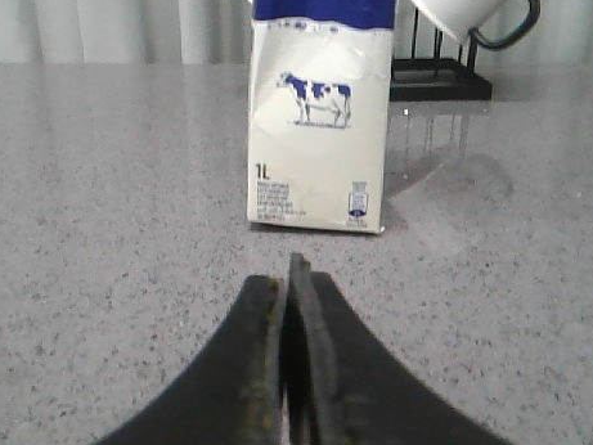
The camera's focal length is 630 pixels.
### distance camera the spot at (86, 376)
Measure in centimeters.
Roughly 25.0 cm from the viewpoint.

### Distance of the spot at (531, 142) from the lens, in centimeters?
Somewhere near 49.7 cm.

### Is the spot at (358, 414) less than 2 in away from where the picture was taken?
No

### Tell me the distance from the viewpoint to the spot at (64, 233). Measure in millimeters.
Around 359 mm.

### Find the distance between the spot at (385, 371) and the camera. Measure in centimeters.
8.4 cm from the camera.

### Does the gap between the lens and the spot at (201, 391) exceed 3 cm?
Yes

